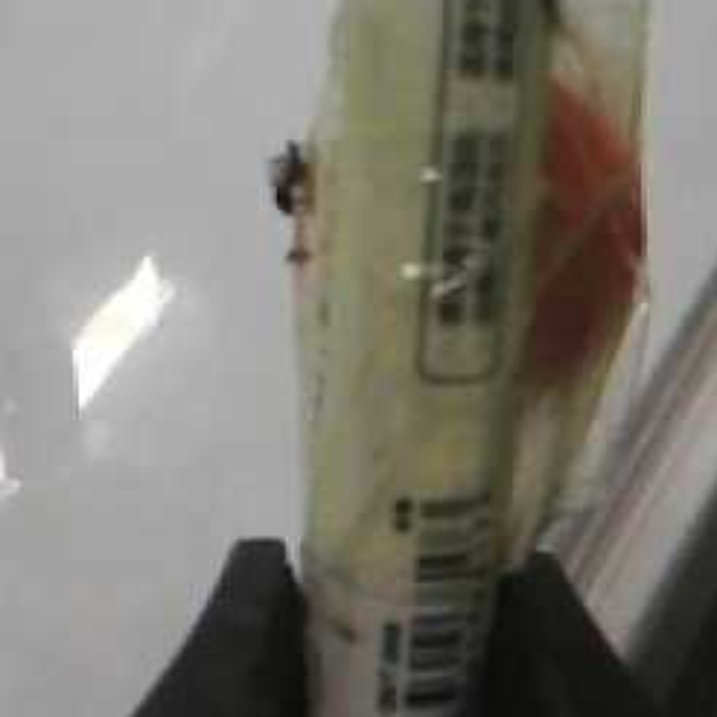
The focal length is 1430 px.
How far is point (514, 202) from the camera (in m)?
0.10
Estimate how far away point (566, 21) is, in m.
0.12
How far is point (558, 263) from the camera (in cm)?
11.6
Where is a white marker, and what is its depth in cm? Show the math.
Location: (432, 120)
Opposite edges: (304, 288), (525, 307)
Apparent size = sqrt((525 - 304)**2 + (307 - 288)**2) = 222 px
True size ~ 1.5 cm
Depth = focal length * true size / apparent size = 1430 * 1.5 / 222 = 9.7 cm
